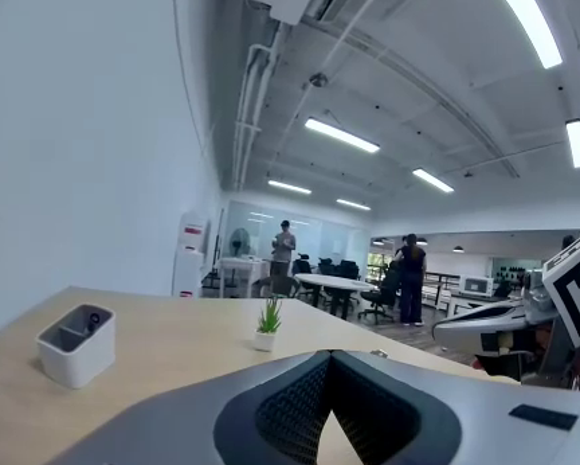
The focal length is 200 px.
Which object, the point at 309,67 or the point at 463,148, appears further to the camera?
the point at 463,148

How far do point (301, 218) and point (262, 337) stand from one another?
4.909 metres

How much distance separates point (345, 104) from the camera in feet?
10.651

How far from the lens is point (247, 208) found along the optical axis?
5.338 m

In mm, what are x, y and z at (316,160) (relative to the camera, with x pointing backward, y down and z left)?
(-5491, -2006, -683)

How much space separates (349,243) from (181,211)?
4.026m

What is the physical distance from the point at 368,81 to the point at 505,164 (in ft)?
11.075

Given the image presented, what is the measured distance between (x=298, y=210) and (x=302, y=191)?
0.519 m

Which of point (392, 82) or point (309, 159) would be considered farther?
point (309, 159)

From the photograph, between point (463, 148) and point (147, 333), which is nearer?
point (147, 333)

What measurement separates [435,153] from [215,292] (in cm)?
554.7

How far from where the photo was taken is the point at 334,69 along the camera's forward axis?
2.565 meters

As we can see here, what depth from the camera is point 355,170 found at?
5.453 m

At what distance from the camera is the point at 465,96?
1908mm

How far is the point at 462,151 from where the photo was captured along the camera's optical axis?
10.612ft

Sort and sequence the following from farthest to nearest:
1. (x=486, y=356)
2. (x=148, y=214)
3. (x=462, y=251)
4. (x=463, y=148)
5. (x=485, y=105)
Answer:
(x=462, y=251)
(x=463, y=148)
(x=485, y=105)
(x=148, y=214)
(x=486, y=356)

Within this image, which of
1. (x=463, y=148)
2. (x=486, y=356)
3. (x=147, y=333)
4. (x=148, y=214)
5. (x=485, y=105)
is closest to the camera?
(x=486, y=356)

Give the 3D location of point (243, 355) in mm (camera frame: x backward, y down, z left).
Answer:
(-405, 266, 110)

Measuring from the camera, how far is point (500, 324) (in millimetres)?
112

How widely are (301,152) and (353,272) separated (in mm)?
3347

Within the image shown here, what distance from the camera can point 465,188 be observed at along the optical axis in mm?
4096

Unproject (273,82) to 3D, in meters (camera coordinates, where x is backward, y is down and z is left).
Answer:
(-3.091, -2.523, 0.364)

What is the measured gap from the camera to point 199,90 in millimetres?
1858
